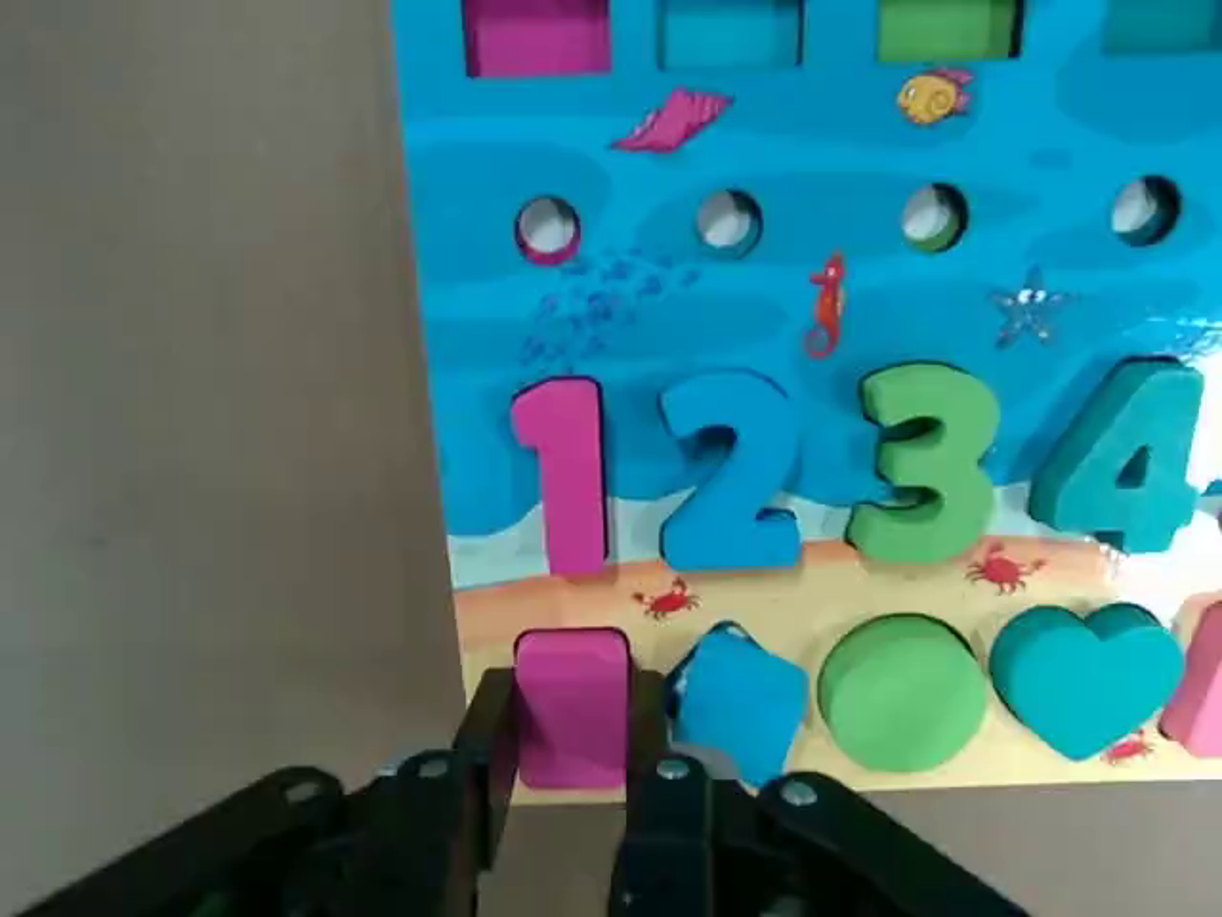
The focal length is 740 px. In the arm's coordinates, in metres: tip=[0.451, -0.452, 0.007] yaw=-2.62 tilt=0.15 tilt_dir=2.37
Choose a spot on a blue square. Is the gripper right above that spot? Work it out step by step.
Blue square: at (745, 702)
Where the gripper would land: (575, 709)
Gap right in the picture: about 0.032 m
Gap up in the picture: about 0.012 m
Picture right, in the arm's axes = (cos(yaw), sin(yaw)) = (cos(-2.62), sin(-2.62)) = (-0.867, -0.498)
Picture up, in the arm's axes = (-sin(yaw), cos(yaw)) = (0.498, -0.867)
Move = gap right * picture right + gap up * picture up = 0.032 * (-0.867, -0.498) + 0.012 * (0.498, -0.867) = (-0.022, -0.026) m
Target = tip + move = (0.451, -0.452) + (-0.022, -0.026) = (0.429, -0.478) m
Distance to move = sqrt((-0.022)^2 + (-0.026)^2) = 0.034 m
Lined up (within 0.02 m)? 0.034 >= 0.02, so no
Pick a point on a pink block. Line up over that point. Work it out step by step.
Pink block: at (569, 673)
Where the gripper would land: (575, 709)
Gap right in the picture: about -0.001 m
Gap up in the picture: about 0.017 m
Picture right, in the arm's axes = (cos(yaw), sin(yaw)) = (cos(-2.62), sin(-2.62)) = (-0.867, -0.498)
Picture up, in the arm's axes = (-sin(yaw), cos(yaw)) = (0.498, -0.867)
Move = gap right * picture right + gap up * picture up = -0.001 * (-0.867, -0.498) + 0.017 * (0.498, -0.867) = (0.009, -0.014) m
Target = tip + move = (0.451, -0.452) + (0.009, -0.014) = (0.460, -0.466) m
Distance to move = sqrt(0.009^2 + (-0.014)^2) = 0.017 m
Lined up before the move (within 0.02 m)? 0.017 < 0.02, so yes
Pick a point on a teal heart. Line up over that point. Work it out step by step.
Teal heart: at (1083, 682)
Where the gripper would land: (575, 709)
Gap right in the picture: about 0.096 m
Gap up in the picture: about 0.014 m
Picture right, in the arm's axes = (cos(yaw), sin(yaw)) = (cos(-2.62), sin(-2.62)) = (-0.867, -0.498)
Picture up, in the arm's axes = (-sin(yaw), cos(yaw)) = (0.498, -0.867)
Move = gap right * picture right + gap up * picture up = 0.096 * (-0.867, -0.498) + 0.014 * (0.498, -0.867) = (-0.076, -0.060) m
Target = tip + move = (0.451, -0.452) + (-0.076, -0.060) = (0.375, -0.512) m
Distance to move = sqrt((-0.076)^2 + (-0.060)^2) = 0.097 m
Lined up before the move (within 0.02 m)? 0.097 >= 0.02, so no
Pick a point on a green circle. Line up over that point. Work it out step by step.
Green circle: at (902, 682)
Where the gripper would land: (575, 709)
Gap right in the picture: about 0.061 m
Gap up in the picture: about 0.016 m
Picture right, in the arm's axes = (cos(yaw), sin(yaw)) = (cos(-2.62), sin(-2.62)) = (-0.867, -0.498)
Picture up, in the arm's axes = (-sin(yaw), cos(yaw)) = (0.498, -0.867)
Move = gap right * picture right + gap up * picture up = 0.061 * (-0.867, -0.498) + 0.016 * (0.498, -0.867) = (-0.045, -0.044) m
Target = tip + move = (0.451, -0.452) + (-0.045, -0.044) = (0.406, -0.496) m
Distance to move = sqrt((-0.045)^2 + (-0.044)^2) = 0.063 m
Lined up before the move (within 0.02 m)? 0.063 >= 0.02, so no
